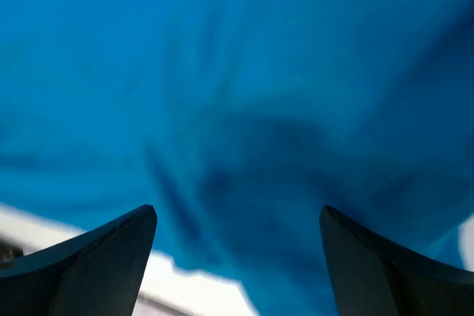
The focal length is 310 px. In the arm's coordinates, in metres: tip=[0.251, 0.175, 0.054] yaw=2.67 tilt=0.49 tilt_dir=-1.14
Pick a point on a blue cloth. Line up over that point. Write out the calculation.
Blue cloth: at (240, 108)
Where the gripper would land: (261, 179)
Offset right in the picture ≈ -0.013 m
Offset up in the picture ≈ 0.039 m
Picture right, in the arm's axes = (cos(yaw), sin(yaw)) = (cos(2.67), sin(2.67)) = (-0.891, 0.454)
Picture up, in the arm's axes = (-sin(yaw), cos(yaw)) = (-0.454, -0.891)
Move = offset right · picture right + offset up · picture up = -0.013 · (-0.891, 0.454) + 0.039 · (-0.454, -0.891) = (-0.006, -0.041) m
New position = tip + move = (0.251, 0.175) + (-0.006, -0.041) = (0.245, 0.134) m
Length of the move = √((-0.006)² + (-0.041)²) = 0.041 m
Lined up before moving (within 0.02 m)? 0.041 ≥ 0.02, so no
